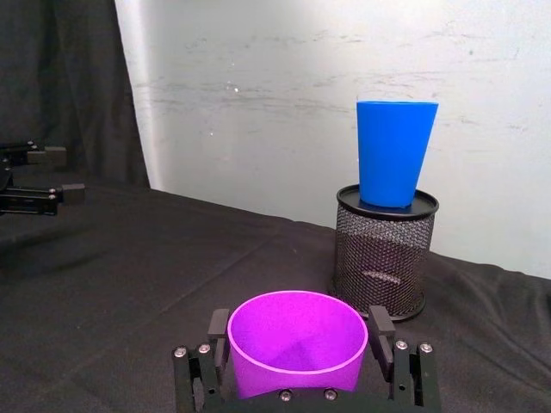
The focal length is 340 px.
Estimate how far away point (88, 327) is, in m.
0.272
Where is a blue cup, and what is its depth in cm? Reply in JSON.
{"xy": [394, 129], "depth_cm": 24.8}
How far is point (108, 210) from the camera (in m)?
0.537
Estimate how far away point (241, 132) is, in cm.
86.6
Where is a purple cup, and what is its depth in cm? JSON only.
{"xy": [294, 339], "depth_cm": 16.9}
